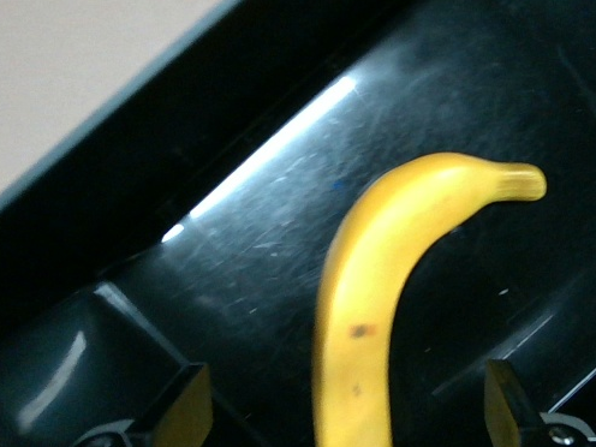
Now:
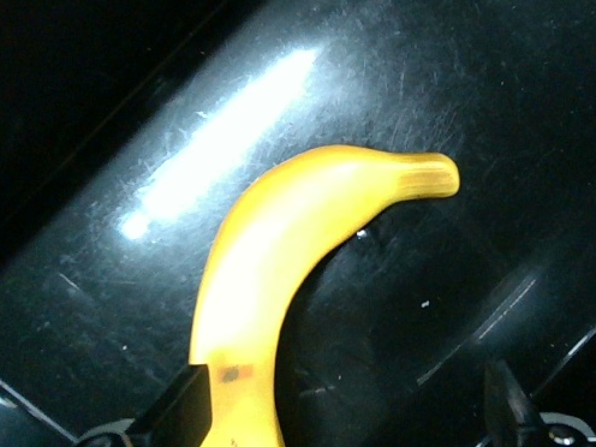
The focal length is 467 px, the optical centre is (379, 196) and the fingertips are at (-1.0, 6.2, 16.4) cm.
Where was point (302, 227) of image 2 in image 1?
[423, 216]
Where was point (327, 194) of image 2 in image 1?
[444, 190]
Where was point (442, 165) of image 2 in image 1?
[533, 174]
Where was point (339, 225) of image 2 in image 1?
[449, 217]
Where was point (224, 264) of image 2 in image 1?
[359, 241]
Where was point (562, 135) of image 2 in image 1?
out of view
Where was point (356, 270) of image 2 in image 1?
[449, 259]
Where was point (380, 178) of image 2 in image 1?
[484, 181]
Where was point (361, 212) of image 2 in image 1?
[466, 207]
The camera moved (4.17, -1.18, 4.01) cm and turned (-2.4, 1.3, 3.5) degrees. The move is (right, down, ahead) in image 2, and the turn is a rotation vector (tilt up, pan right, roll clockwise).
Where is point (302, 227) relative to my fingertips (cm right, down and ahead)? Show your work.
Same point in image 1: (423, 216)
Lens distortion: small
With the camera's turn undone = (423, 216) rotated by (2.4, -1.3, -3.5) degrees = (413, 194)
Parallax in x = 413 - 302 = 111 px
Pixels from centre = 413 - 379 = 34 px
Depth = (focal length * move right - pixels from centre * move ahead) / parallax = (467 * 4.17 - 34 * 4.01) / 111 = (1947.39 - 136.34) / 111 = 1811.05 / 111 = 16.3 cm
Right of the camera = (x - centre x) * depth / focal length = (302 - 379) * 16.3 / 467 = -2.7 cm
Down from the camera = (y - centre y) * depth / focal length = (227 - 196) * 16.3 / 467 = 1.1 cm
Offset = (right, down, depth) - fingertips = (-2.7, 1.1, 16.3) - (-1.0, 6.2, 16.4) = (-1.7, -5.1, -0.1) cm
Would closing now pinch that exact spot? no
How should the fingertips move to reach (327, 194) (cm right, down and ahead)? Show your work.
Same point in image 1: (444, 190)
Lens distortion: small
With the camera's turn undone = (444, 190) rotated by (2.4, -1.3, -3.5) degrees = (432, 167)
Parallax in x = 432 - 327 = 105 px
Pixels from centre = 432 - 379 = 53 px
Depth = (focal length * move right - pixels from centre * move ahead) / parallax = (467 * 4.17 - 53 * 4.01) / 105 = (1947.39 - 212.53) / 105 = 1734.86 / 105 = 16.5 cm
Right of the camera = (x - centre x) * depth / focal length = (327 - 379) * 16.5 / 467 = -1.8 cm
Down from the camera = (y - centre y) * depth / focal length = (194 - 196) * 16.5 / 467 = -0.1 cm
Offset = (right, down, depth) - fingertips = (-1.8, -0.1, 16.5) - (-1.0, 6.2, 16.4) = (-0.8, -6.3, 0.1) cm
Would closing now pinch that exact spot? no
